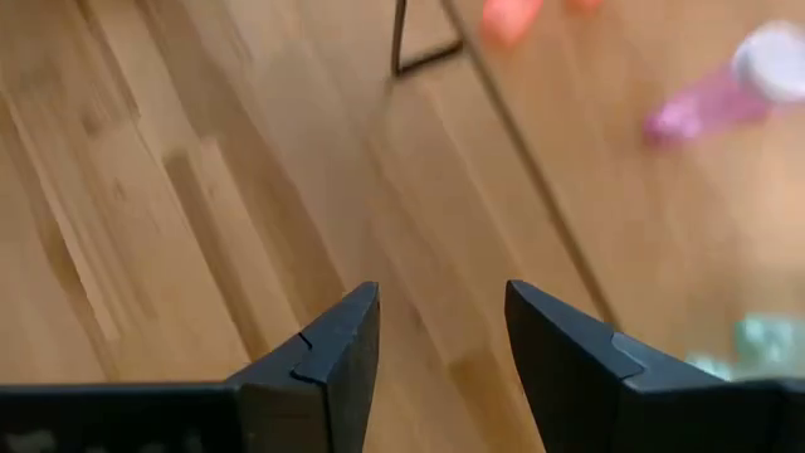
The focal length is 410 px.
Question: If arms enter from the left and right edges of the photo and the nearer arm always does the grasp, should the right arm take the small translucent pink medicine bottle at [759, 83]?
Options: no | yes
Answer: yes

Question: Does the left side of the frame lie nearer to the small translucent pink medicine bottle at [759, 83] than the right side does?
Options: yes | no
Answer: no

